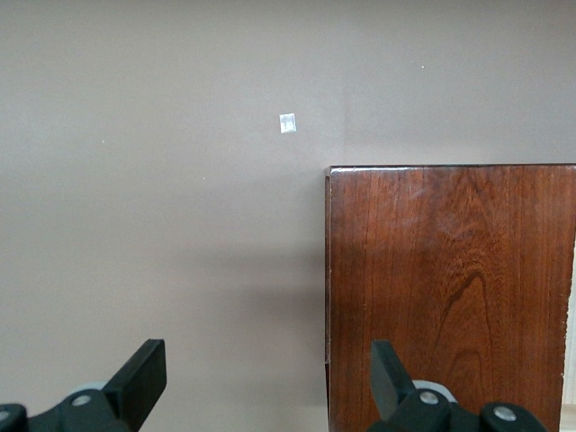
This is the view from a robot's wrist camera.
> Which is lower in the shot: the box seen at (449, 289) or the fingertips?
The fingertips.
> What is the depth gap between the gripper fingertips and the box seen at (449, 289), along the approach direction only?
21 cm.
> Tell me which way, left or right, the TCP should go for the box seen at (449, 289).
Right.
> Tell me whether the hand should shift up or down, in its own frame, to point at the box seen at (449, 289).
Down.
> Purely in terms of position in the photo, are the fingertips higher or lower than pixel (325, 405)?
Higher.
